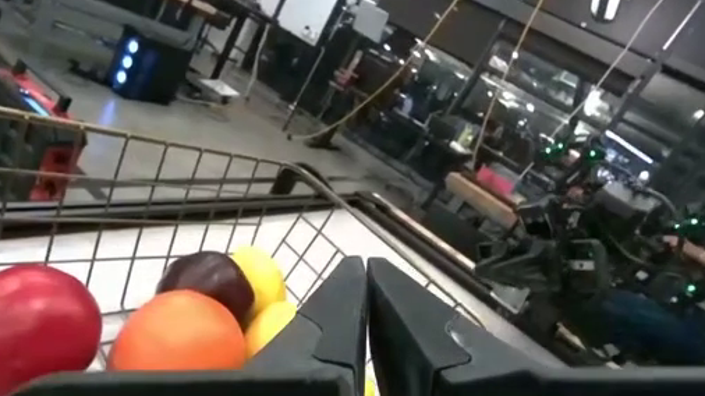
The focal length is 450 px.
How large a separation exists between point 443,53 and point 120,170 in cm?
356.4

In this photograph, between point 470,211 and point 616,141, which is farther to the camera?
point 616,141

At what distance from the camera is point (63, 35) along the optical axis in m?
3.316

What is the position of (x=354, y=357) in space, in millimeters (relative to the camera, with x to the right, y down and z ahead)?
(0, 22, 62)

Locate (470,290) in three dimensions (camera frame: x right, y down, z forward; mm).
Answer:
(197, 156, 772)

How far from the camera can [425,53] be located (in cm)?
484.3

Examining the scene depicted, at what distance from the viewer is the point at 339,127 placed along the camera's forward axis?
5.090 metres

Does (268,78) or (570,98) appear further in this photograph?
(268,78)

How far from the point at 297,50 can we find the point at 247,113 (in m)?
0.898

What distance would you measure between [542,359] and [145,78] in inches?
145.76

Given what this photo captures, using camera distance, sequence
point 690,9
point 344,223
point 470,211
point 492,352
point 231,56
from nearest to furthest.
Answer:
point 492,352, point 344,223, point 470,211, point 690,9, point 231,56

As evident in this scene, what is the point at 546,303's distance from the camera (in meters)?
0.732

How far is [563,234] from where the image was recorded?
0.577 m

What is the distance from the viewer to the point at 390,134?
5056 millimetres

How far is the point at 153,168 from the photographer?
2707 millimetres

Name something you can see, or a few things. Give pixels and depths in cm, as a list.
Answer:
- red apple (27, 329): 19.7 cm
- dark plum (205, 278): 29.9 cm

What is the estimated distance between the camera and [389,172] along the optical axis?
509.2 centimetres

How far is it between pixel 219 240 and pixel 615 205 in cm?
47.4
